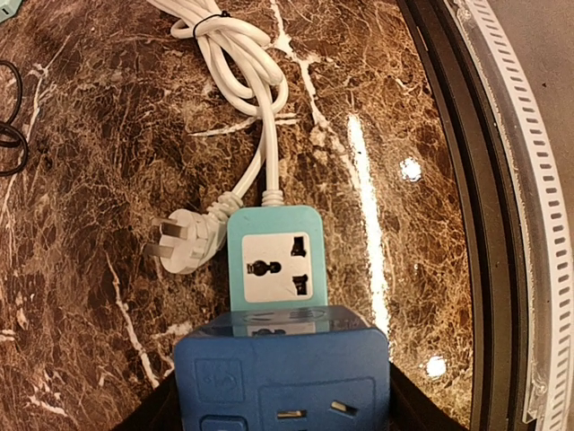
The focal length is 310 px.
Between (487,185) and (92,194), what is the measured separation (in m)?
0.285

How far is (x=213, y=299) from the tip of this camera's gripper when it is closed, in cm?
9.4

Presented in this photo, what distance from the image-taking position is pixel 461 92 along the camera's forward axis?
20.8 cm

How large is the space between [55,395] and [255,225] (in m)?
0.201

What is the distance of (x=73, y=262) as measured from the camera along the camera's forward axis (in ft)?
0.582

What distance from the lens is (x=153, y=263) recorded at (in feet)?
0.589

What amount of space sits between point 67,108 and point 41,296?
148 millimetres

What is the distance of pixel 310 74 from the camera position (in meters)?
0.205

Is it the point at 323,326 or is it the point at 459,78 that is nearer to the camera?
the point at 323,326

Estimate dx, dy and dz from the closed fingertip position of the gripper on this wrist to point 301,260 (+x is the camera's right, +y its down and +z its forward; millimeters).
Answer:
(9, -32, 59)

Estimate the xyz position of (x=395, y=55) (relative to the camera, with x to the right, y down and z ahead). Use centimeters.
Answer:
(9.3, -12.9, 21.1)

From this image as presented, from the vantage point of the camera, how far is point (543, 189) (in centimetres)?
19.3

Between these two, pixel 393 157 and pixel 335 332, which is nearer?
pixel 335 332

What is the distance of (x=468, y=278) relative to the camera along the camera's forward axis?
182 millimetres

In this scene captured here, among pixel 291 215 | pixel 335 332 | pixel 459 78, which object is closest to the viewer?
pixel 335 332

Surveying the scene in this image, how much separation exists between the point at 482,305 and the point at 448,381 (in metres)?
0.058

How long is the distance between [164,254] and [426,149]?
0.183 m

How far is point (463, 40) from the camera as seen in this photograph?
0.716 ft

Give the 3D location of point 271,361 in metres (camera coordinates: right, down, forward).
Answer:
(-0.002, 0.037, 0.072)

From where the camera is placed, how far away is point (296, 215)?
15.5 centimetres

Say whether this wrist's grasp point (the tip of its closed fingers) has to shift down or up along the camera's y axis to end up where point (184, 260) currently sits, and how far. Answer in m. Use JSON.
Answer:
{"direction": "up", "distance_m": 0.032}

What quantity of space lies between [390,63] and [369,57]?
17mm

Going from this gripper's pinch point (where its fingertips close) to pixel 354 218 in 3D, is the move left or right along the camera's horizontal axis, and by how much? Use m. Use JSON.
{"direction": "right", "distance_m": 0.044}

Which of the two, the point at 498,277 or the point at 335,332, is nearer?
the point at 335,332

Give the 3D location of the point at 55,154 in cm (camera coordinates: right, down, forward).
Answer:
(-17.3, -4.8, 19.0)

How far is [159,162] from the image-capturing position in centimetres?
19.1

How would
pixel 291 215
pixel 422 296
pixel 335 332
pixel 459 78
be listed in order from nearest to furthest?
1. pixel 335 332
2. pixel 291 215
3. pixel 422 296
4. pixel 459 78
